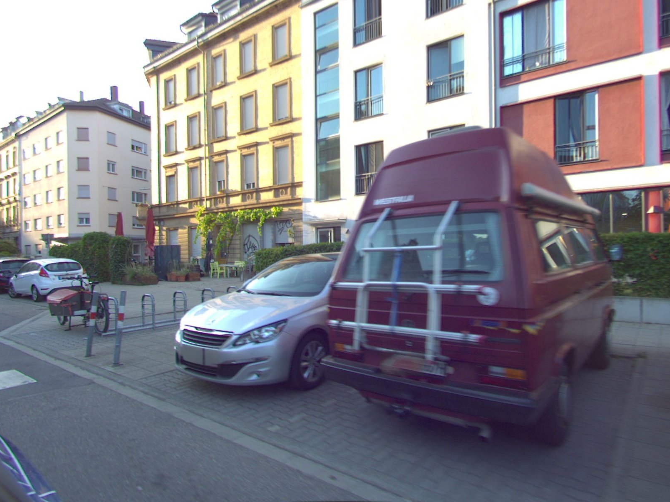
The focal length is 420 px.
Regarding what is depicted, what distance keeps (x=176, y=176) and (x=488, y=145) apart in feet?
99.1

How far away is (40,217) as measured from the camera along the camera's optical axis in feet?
158

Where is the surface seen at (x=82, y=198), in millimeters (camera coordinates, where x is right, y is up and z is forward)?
(-25852, 5274, 43420)

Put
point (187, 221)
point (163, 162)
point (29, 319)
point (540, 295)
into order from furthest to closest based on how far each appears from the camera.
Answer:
point (163, 162), point (187, 221), point (29, 319), point (540, 295)

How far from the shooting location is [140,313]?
35.0ft

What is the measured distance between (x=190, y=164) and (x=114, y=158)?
21.6 m

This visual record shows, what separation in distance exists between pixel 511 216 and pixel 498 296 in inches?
23.6

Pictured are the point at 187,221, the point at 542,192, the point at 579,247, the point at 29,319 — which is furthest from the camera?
the point at 187,221

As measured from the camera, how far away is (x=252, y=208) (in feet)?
82.0

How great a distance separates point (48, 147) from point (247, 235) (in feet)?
116

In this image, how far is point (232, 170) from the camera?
26.4 meters

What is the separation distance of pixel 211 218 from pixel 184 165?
16.5 ft

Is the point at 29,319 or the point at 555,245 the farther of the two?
the point at 29,319

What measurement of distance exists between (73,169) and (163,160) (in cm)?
1822

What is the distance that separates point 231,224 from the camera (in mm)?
26042

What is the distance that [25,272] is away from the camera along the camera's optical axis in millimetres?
15495

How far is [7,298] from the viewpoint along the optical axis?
53.8 feet

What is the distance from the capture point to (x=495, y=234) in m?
2.96

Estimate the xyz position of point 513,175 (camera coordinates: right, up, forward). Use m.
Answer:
(1.29, 0.53, 2.99)

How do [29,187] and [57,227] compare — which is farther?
[29,187]

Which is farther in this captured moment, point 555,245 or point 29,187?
point 29,187

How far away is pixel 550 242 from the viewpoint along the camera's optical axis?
12.2 feet

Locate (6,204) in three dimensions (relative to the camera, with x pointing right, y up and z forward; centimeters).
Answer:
(-4340, 598, 5630)
